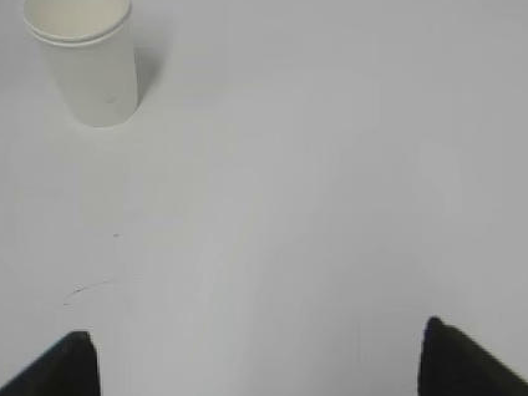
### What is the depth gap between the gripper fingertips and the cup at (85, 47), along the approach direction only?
32.0 cm more.

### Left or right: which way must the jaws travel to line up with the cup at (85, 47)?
Left for the cup at (85, 47).

